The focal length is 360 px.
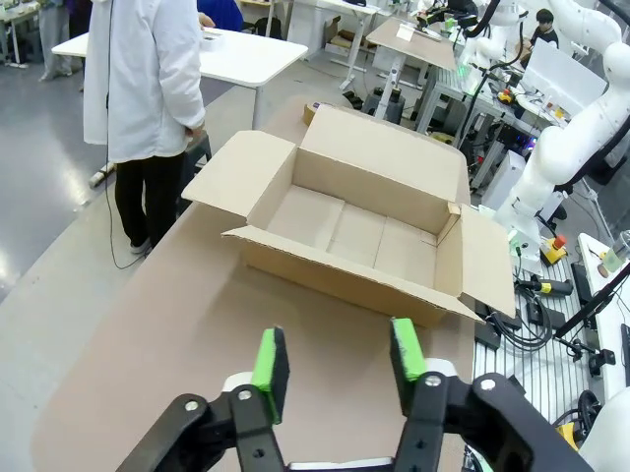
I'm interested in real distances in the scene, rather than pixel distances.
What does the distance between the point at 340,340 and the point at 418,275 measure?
22.0 cm

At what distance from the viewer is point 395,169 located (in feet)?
2.336

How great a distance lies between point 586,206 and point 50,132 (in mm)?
5163

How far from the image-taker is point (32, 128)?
2.131 metres

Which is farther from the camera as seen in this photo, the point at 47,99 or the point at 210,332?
the point at 47,99

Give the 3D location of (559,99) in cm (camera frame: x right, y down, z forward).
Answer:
(165.6, -95.1, 186.4)

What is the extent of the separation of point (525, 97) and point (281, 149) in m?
2.268

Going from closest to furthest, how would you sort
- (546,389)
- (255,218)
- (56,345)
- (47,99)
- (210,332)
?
1. (210,332)
2. (255,218)
3. (546,389)
4. (56,345)
5. (47,99)

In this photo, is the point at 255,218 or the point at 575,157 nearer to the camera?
the point at 255,218

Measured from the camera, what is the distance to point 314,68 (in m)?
3.698

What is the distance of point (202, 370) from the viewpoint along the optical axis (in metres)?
0.470

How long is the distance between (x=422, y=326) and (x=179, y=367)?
0.406 meters

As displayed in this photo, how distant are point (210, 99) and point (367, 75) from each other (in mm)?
2037

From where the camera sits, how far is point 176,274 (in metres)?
0.565

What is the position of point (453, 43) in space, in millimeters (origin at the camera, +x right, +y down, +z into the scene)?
(1172, -1657, 2521)

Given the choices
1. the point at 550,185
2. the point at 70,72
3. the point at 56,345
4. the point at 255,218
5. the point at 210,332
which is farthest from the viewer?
the point at 70,72

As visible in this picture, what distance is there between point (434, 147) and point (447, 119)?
240.8 cm

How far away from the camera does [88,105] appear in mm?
929

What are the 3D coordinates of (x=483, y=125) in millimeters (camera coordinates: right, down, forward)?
(1271, -864, 2366)

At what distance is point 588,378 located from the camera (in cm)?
73.7

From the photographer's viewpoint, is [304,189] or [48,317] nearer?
[304,189]

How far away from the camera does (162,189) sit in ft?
4.179

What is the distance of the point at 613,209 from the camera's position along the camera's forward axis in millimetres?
2926
